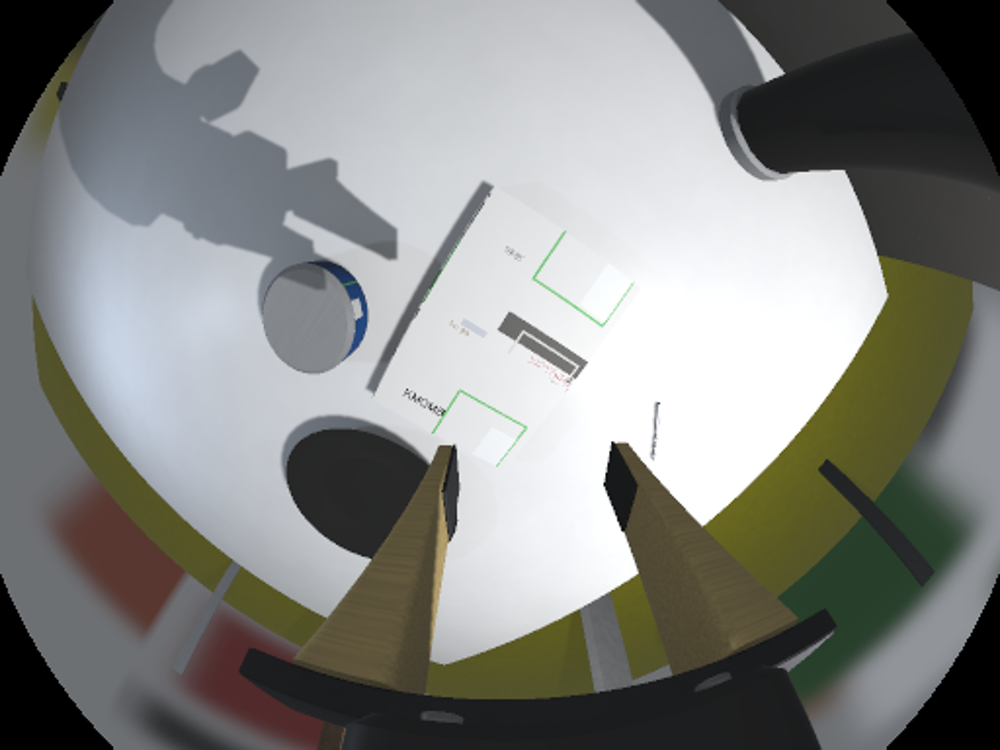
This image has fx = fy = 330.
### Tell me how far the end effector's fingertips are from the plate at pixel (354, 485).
10.7 inches

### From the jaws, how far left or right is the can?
Left by 5.6 inches

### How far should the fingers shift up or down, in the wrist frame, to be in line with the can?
Up by 1.2 inches

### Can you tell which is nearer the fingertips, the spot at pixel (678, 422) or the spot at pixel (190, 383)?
The spot at pixel (678, 422)

